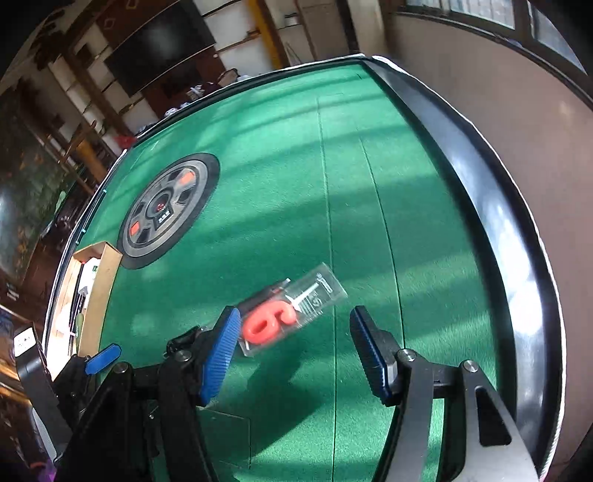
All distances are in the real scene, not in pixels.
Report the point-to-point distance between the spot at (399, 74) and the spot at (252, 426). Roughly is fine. ~57 cm.
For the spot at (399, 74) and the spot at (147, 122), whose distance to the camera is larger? The spot at (147, 122).
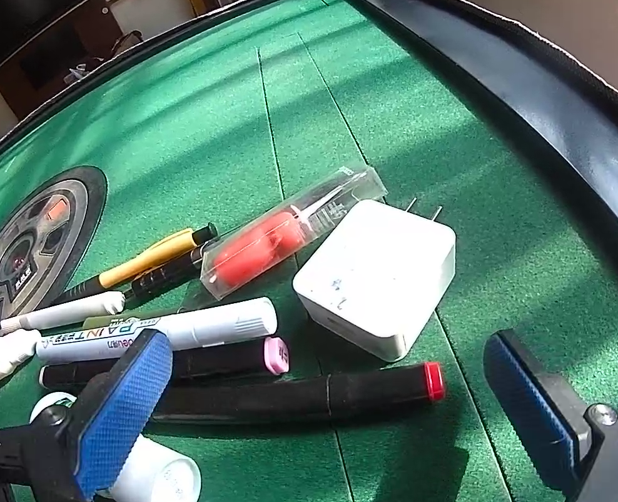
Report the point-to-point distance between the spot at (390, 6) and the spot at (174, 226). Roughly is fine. ~30 cm.
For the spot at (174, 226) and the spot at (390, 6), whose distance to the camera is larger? The spot at (390, 6).
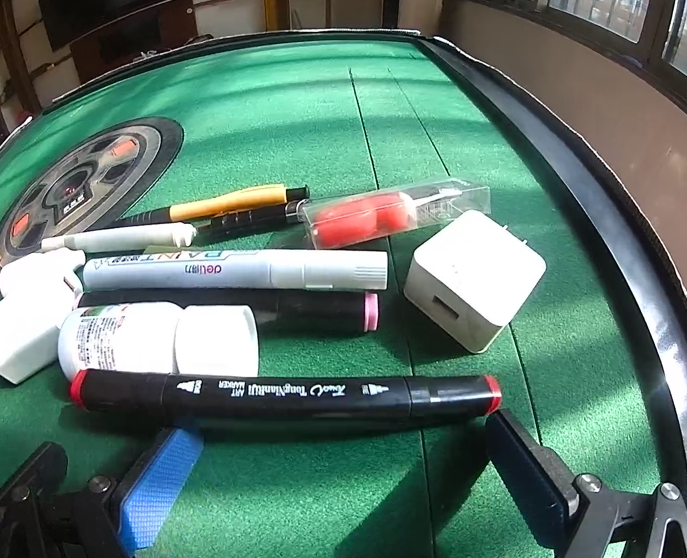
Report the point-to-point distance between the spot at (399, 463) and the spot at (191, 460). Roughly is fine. ~7 cm.
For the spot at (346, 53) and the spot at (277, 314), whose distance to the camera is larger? The spot at (346, 53).
